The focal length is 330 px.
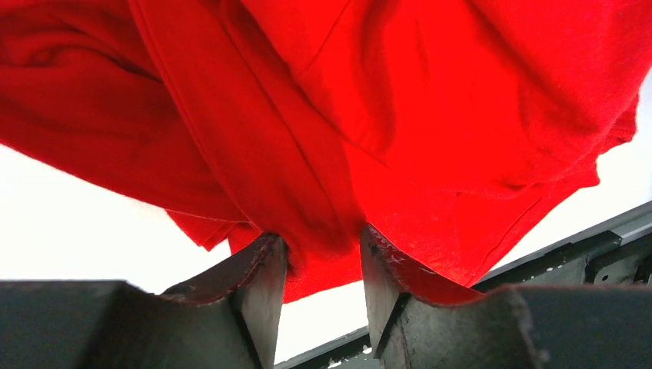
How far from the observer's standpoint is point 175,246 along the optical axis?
17.5 centimetres

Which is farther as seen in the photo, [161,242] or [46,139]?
[161,242]

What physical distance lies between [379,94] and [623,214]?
0.874ft

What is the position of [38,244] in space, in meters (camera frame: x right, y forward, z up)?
(-0.138, 0.157, -0.030)

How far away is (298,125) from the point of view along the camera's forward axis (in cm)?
13.2

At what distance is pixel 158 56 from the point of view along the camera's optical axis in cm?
11.3

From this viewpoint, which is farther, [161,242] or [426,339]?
[161,242]

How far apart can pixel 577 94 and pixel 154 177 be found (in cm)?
16.3

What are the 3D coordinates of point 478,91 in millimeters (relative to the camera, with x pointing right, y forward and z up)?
(59, 129, 36)

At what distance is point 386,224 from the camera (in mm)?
164

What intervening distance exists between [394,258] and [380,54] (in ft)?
0.235

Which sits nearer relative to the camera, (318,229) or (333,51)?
(333,51)

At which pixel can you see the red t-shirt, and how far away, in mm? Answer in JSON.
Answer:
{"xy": [346, 101], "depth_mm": 127}

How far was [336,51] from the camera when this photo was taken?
11.9cm

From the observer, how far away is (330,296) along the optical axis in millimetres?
222

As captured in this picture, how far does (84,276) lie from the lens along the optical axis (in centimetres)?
17.0

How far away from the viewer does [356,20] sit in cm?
11.7

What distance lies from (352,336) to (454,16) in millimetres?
216
